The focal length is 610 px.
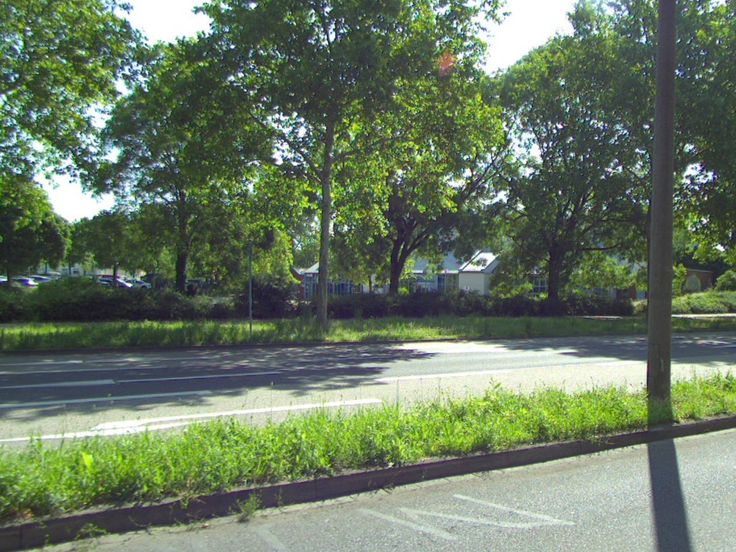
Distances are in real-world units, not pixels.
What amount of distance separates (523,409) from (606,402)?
1.24 meters

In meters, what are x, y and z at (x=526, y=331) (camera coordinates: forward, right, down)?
(23.25, 6.04, 2.05)

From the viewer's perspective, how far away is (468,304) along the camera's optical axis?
34.7 metres

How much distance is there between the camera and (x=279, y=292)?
95.7 ft

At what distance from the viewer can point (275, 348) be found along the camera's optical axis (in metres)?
17.1

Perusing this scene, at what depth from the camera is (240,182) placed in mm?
23172

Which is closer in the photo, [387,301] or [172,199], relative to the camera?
[172,199]

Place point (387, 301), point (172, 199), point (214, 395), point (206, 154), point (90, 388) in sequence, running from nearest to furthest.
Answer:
point (214, 395), point (90, 388), point (206, 154), point (172, 199), point (387, 301)

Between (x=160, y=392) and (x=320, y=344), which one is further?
(x=320, y=344)

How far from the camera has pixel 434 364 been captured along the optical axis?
13477mm

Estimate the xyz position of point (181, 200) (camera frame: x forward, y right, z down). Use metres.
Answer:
(28.96, -8.77, -3.38)

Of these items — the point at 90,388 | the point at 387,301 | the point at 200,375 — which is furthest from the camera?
the point at 387,301

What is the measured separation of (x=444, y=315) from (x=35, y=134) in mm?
17585

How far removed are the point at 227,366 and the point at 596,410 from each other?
26.1ft

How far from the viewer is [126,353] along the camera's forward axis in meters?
15.3

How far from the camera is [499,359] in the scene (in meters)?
14.6

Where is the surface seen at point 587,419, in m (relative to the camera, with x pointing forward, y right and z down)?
(6.55, 2.35, 1.48)

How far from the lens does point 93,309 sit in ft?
80.5

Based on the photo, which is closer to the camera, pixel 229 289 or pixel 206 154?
pixel 206 154

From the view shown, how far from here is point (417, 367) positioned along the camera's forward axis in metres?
12.9

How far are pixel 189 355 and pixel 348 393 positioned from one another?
23.0 ft

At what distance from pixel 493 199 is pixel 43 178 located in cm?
3486

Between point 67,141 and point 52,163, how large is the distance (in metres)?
4.43
